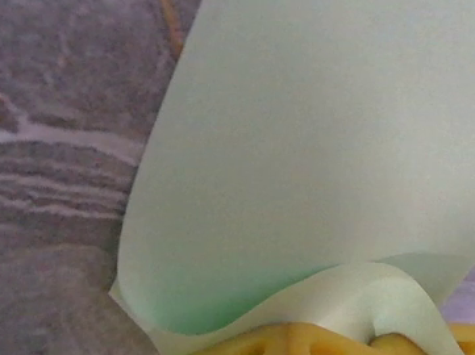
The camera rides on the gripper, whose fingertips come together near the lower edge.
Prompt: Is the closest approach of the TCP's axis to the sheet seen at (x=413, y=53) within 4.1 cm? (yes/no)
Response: no

